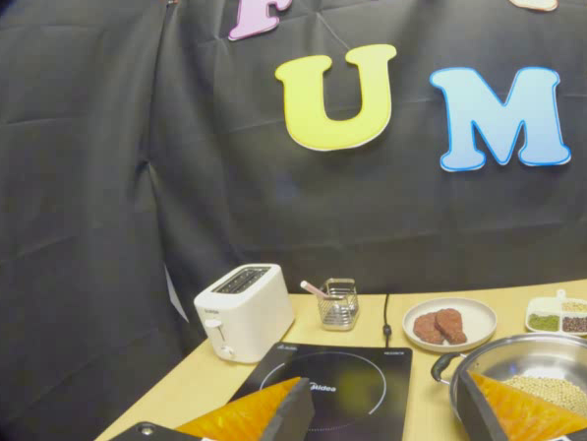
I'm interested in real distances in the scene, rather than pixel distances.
Find the distance between pixel 429,131 and pixel 467,361. 629 millimetres
Can you tell how far pixel 467,361 is from the camera? 362 millimetres
Check whether the distance from the camera to pixel 244,365 is below 900 millimetres. Answer yes or no. yes
Camera distance of pixel 265,77? 859 millimetres
